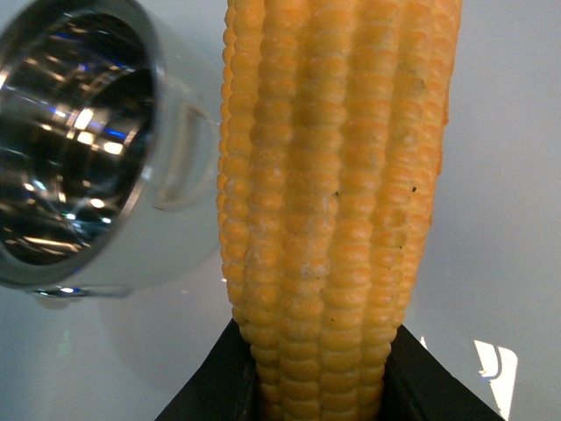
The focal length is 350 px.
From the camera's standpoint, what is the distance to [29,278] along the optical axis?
0.836 feet

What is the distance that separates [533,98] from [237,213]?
299mm

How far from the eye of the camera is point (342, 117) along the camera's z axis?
0.061 metres

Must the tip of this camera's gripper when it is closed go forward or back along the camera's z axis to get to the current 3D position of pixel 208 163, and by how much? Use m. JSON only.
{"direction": "forward", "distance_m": 0.135}

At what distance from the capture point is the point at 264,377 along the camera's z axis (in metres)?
0.070

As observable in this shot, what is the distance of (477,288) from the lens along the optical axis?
26.1 cm

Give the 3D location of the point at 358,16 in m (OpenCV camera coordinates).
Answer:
(0.013, -0.034, 0.059)

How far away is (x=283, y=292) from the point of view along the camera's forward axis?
0.214 feet

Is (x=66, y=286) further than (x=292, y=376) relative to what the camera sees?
Yes

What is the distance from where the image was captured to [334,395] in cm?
6.7

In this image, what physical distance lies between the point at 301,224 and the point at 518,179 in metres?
0.267

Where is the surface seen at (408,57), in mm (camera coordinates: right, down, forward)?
(23, -28, 62)

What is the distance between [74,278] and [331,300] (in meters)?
0.223

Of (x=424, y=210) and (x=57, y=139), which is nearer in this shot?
(x=424, y=210)

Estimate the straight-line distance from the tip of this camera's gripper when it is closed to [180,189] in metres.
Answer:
0.150

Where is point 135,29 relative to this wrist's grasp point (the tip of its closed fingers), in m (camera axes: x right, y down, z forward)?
(-0.108, -0.150, 0.137)

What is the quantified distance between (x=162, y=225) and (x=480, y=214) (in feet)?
0.775

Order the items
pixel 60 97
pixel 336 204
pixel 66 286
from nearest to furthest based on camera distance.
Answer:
pixel 336 204, pixel 66 286, pixel 60 97

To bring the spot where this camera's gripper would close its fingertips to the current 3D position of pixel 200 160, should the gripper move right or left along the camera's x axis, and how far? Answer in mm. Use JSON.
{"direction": "left", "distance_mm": 61}

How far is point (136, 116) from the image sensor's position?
1.216ft

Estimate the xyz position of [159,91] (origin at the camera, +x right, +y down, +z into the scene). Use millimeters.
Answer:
(-71, -73, 205)

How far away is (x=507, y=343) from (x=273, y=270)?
261 mm

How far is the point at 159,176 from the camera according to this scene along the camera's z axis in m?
0.211

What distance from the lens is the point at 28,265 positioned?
26.9 centimetres

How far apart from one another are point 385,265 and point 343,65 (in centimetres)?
3.7

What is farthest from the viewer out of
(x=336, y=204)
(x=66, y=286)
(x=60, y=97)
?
(x=60, y=97)

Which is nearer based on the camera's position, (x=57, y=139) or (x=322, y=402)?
(x=322, y=402)
